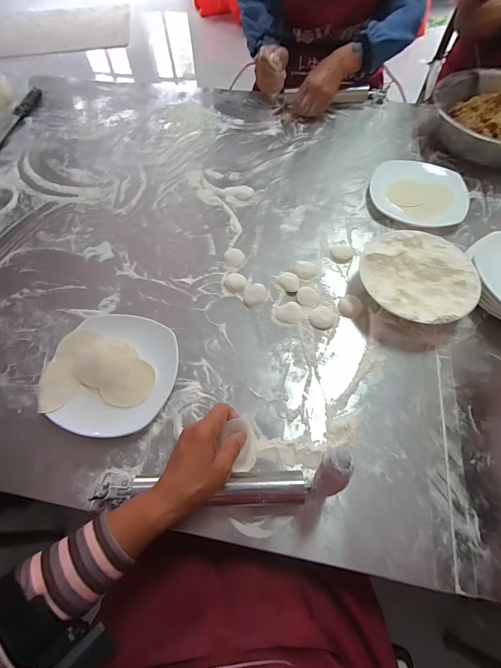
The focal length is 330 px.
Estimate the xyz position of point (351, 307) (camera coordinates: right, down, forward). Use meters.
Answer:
(0.162, -0.043, 0.527)

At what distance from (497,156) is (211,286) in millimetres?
639

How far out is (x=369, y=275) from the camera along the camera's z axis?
20.23 inches

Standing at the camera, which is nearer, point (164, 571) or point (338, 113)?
point (164, 571)

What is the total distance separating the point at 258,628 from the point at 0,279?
2.118 ft

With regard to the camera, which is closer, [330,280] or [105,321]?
[105,321]

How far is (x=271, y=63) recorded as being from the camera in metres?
0.69

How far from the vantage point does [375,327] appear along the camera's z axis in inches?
20.24

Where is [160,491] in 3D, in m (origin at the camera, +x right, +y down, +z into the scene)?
(-0.089, 0.156, 0.326)

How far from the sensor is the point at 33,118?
31.84 inches

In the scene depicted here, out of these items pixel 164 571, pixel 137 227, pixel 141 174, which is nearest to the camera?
pixel 164 571

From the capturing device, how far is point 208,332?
1.699 ft

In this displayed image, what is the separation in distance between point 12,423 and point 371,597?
53.5 cm

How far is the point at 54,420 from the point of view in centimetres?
44.1

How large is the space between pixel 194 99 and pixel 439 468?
965mm

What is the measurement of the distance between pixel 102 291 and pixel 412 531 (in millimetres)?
563

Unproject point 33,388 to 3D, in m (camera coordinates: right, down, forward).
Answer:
(-0.315, 0.078, 0.478)

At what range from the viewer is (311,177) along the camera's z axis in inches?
27.15

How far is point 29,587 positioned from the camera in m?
0.27

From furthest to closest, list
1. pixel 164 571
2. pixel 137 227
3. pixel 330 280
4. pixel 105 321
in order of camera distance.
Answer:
1. pixel 137 227
2. pixel 330 280
3. pixel 105 321
4. pixel 164 571

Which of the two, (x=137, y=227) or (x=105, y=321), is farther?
(x=137, y=227)

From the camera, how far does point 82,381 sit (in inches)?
18.29

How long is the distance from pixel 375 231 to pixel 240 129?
41.9cm
